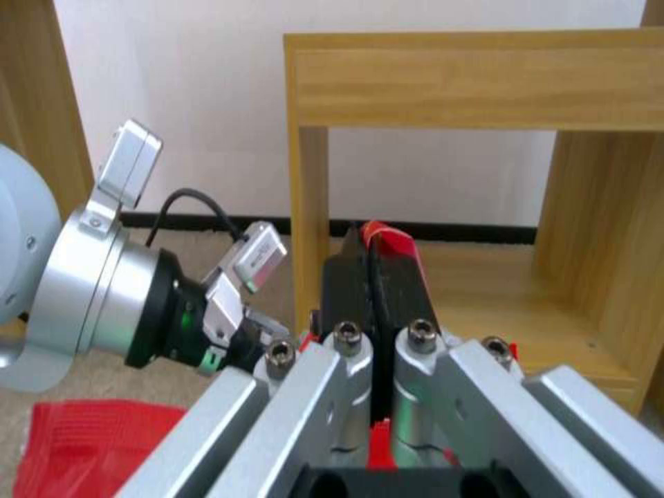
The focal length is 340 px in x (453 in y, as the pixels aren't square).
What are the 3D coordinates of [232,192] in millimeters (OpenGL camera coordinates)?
(-355, 140, -1174)

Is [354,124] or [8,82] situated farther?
[8,82]

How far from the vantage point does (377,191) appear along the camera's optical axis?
44.18 inches

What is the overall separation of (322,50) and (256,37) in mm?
672

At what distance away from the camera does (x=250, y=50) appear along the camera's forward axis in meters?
1.021

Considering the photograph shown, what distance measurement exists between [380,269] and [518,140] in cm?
108.9

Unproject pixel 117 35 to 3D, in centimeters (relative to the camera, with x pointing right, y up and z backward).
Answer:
(-68.4, 49.9, -105.0)

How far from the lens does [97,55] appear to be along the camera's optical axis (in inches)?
42.36

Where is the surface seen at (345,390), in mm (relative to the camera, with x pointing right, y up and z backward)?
(3, -28, -86)

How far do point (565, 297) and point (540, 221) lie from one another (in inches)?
6.89

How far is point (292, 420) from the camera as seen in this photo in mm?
65

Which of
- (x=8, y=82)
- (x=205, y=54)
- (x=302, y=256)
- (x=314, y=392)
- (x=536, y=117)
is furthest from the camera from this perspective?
(x=205, y=54)

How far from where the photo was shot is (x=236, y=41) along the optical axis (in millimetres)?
1018

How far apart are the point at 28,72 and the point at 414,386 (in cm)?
100.2

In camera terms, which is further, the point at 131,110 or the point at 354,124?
the point at 131,110

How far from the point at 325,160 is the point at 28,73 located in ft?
2.209

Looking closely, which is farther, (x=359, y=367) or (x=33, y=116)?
(x=33, y=116)

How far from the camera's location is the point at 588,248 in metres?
0.663

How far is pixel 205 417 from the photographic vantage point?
2.70 inches

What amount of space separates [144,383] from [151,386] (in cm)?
1.7

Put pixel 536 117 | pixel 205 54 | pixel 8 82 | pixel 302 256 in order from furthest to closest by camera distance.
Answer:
pixel 205 54 → pixel 8 82 → pixel 302 256 → pixel 536 117

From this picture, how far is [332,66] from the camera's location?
0.443m

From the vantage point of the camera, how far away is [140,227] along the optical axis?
1226 mm
